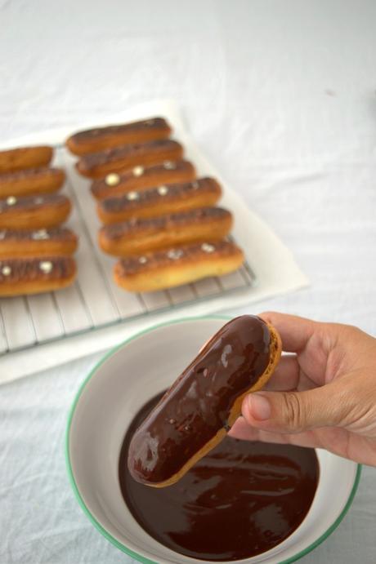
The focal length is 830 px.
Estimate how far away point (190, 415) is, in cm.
46.6
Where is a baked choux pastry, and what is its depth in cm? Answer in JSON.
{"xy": [204, 401], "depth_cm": 46.7}
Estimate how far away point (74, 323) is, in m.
0.680
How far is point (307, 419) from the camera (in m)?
0.485
